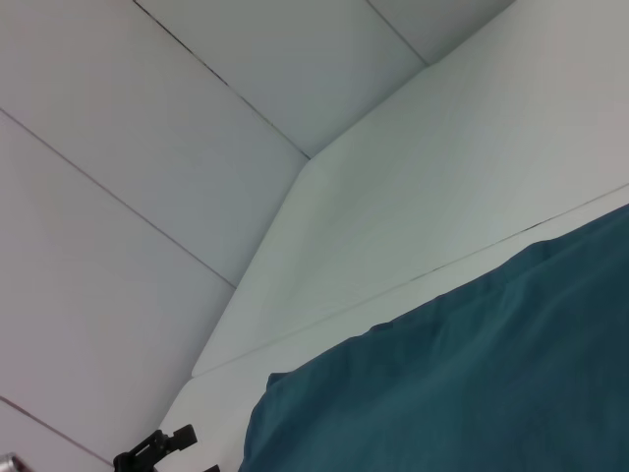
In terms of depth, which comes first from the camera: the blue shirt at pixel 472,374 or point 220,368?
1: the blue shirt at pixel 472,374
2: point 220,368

1

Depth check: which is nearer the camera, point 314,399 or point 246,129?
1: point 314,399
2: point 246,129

1

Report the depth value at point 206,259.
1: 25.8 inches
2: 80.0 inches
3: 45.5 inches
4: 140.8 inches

3

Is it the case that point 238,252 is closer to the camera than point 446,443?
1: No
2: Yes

1

